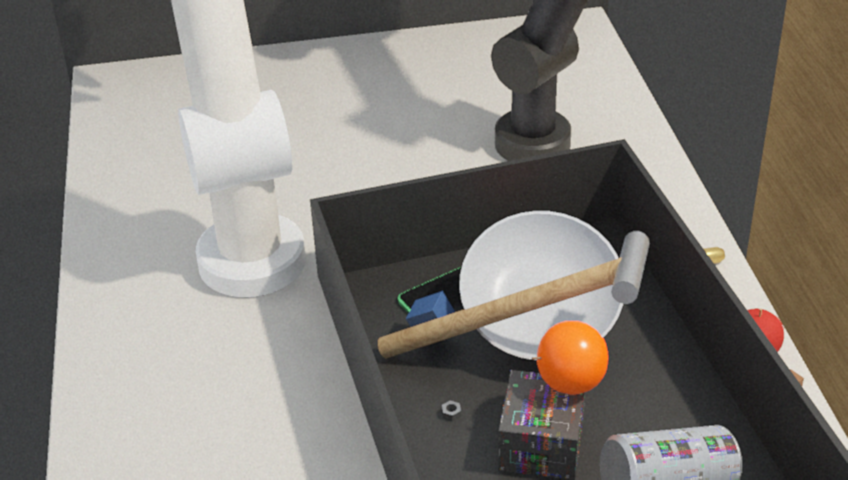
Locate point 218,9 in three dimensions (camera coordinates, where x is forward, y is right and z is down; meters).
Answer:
(1.464, -0.227, -0.254)

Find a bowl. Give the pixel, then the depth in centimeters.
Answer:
(531, 263), 155.2 centimeters

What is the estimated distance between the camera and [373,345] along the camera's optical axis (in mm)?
1541

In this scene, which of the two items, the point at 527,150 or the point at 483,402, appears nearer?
the point at 483,402

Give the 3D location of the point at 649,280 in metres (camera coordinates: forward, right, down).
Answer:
(1.616, 0.274, 0.049)

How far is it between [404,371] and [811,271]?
103.2 cm

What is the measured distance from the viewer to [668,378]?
1.485m

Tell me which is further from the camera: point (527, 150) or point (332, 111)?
point (332, 111)

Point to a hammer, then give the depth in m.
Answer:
(531,299), 1.425 m

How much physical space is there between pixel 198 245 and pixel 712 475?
0.710 m

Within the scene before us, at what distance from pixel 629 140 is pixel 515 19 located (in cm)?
37.4

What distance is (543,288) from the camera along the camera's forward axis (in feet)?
4.660

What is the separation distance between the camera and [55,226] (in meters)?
3.159

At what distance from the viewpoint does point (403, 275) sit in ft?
5.371

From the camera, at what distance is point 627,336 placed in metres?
1.540

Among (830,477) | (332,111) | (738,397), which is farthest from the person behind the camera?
(332,111)

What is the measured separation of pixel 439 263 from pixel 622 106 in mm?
439

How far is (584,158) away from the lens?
163.9 centimetres

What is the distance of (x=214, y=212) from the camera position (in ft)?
5.213
